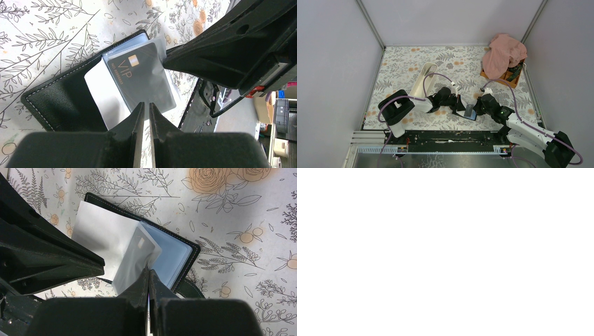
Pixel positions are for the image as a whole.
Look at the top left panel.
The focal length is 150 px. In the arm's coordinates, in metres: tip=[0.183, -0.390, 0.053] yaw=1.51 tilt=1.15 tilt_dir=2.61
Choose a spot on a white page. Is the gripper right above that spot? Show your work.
White page: at (105, 94)
Where the gripper would land: (125, 103)
Gap right in the picture ≈ -0.024 m
Gap up in the picture ≈ 0.010 m
Picture right, in the arm's axes = (cos(yaw), sin(yaw)) = (cos(1.51), sin(1.51)) = (0.061, 0.998)
Picture up, in the arm's axes = (-sin(yaw), cos(yaw)) = (-0.998, 0.061)
Move = gap right × picture right + gap up × picture up = -0.024 × (0.061, 0.998) + 0.010 × (-0.998, 0.061) = (-0.011, -0.023) m
Goal = tip + move = (0.183, -0.390) + (-0.011, -0.023) = (0.172, -0.413) m
Length of the move = √((-0.011)² + (-0.023)²) = 0.025 m
Lined up (within 0.02 m)? 0.025 ≥ 0.02, so no
